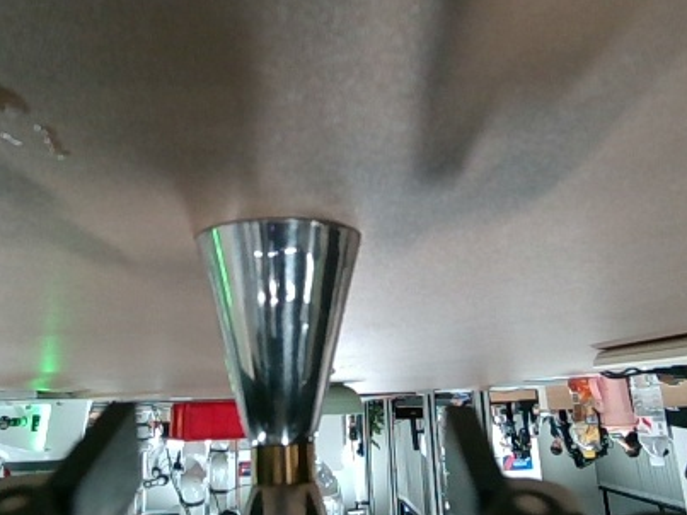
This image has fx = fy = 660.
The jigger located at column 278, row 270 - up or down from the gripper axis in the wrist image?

Up

